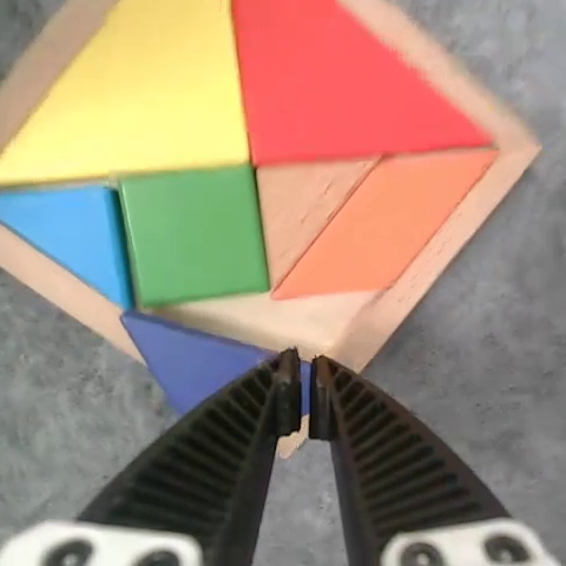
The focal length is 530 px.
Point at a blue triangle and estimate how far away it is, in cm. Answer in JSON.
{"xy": [58, 224], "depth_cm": 14.3}
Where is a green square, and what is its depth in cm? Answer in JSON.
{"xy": [191, 229], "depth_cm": 14.6}
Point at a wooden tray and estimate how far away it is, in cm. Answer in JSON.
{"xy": [521, 151], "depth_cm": 15.4}
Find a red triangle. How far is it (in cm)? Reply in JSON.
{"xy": [323, 81], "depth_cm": 14.2}
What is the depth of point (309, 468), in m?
0.170
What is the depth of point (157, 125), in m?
0.140
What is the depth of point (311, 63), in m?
0.141
